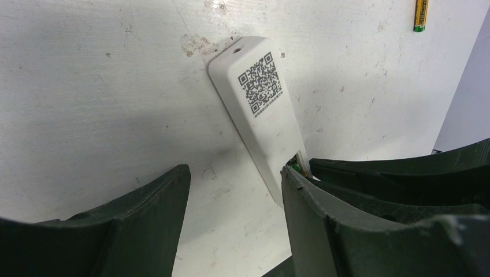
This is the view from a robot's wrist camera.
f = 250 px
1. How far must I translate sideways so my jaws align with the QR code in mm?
right 14
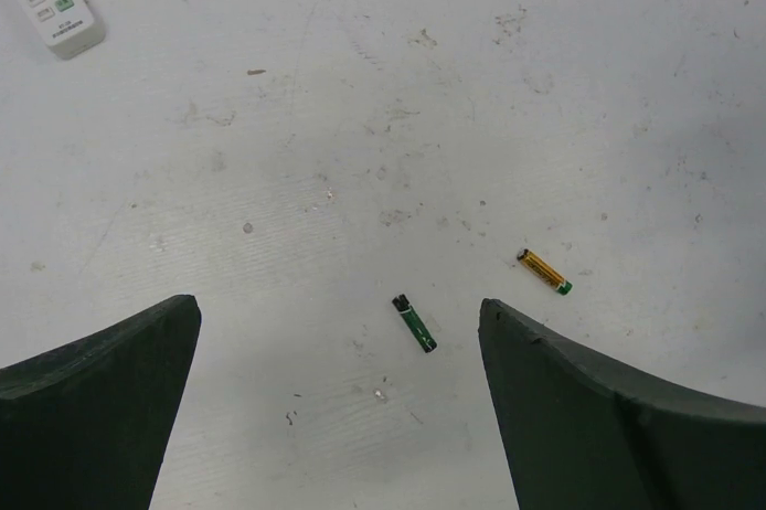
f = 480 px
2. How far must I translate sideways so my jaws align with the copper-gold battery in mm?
right 128
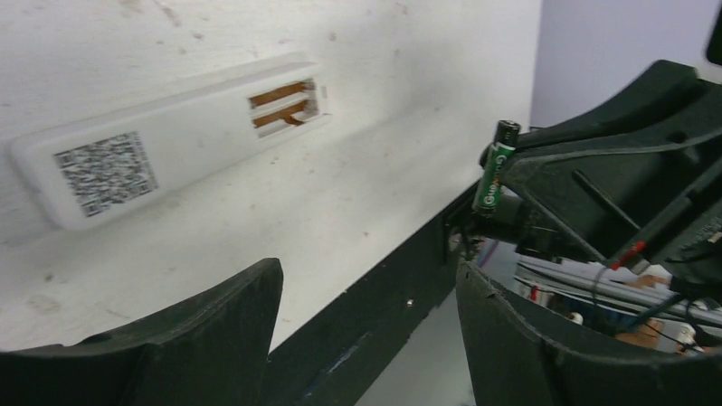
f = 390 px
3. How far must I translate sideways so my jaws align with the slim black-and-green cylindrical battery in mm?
right 56
